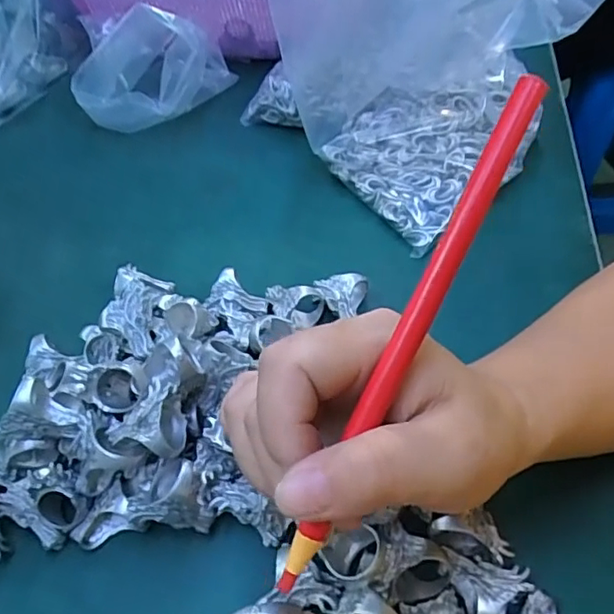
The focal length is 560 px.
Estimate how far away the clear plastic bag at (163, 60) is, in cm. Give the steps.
Opposite edges: (200, 27), (101, 127)
True span parallel to the image plane ≈ 11.6 cm
Span in the image = √((200 - 101)² + (127 - 27)²) = 141 px
Distance = focal length × true span / span in the image = 560 × 11.6 / 141 = 46.1 cm
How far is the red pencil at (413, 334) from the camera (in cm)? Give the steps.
Opposite edges: (538, 75), (282, 592)
True span parallel to the image plane ≈ 17.5 cm
Span in the image = √((538 - 282)² + (592 - 75)²) = 577 px
Distance = focal length × true span / span in the image = 560 × 17.5 / 577 = 17.0 cm
